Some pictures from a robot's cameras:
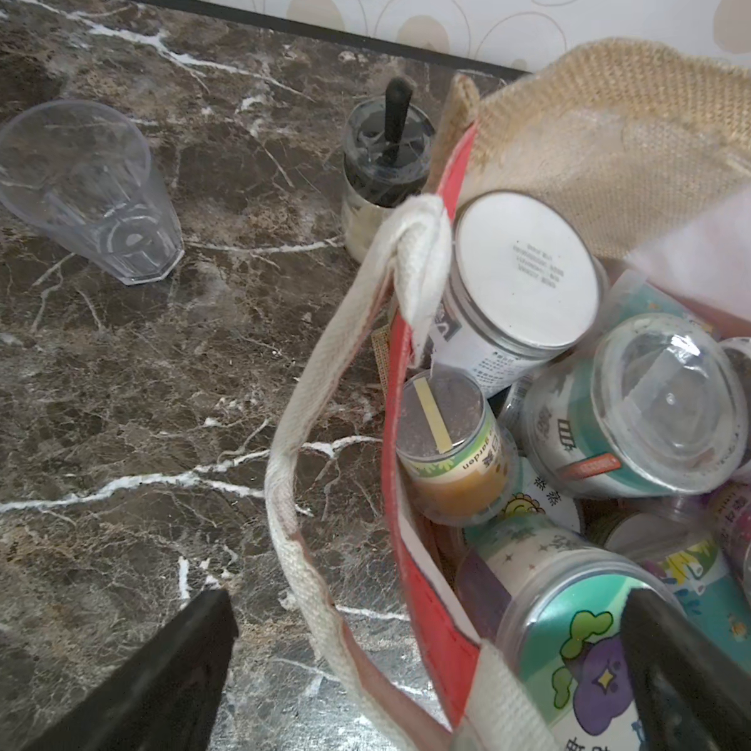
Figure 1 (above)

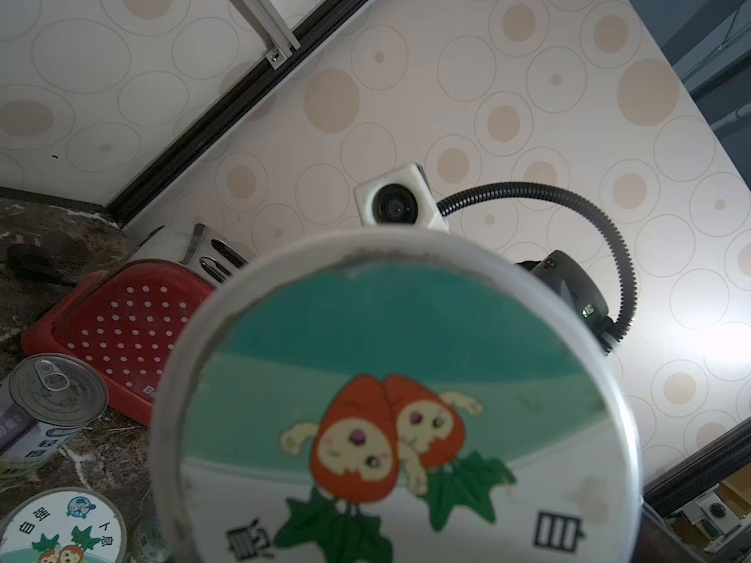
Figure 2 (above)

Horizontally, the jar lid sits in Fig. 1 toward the right.
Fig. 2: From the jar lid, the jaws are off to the right as seen in the photo.
